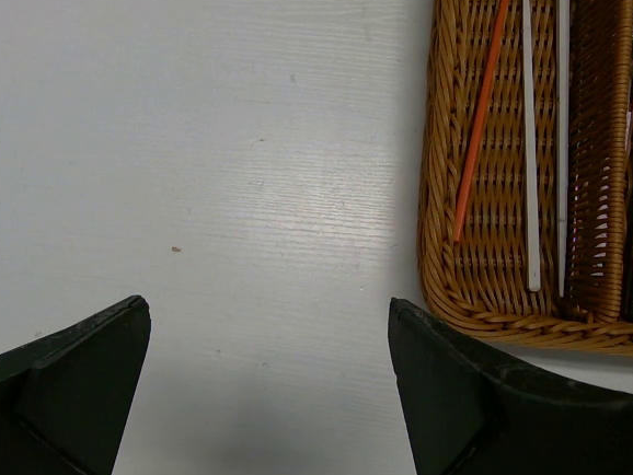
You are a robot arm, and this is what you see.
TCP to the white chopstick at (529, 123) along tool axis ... 17.5 centimeters
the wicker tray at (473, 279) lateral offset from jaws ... 13.3 centimeters right
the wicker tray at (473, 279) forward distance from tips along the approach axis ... 9.1 centimeters
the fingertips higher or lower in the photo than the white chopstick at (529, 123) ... lower
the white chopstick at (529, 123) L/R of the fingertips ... right
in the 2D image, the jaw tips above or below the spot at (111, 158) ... below
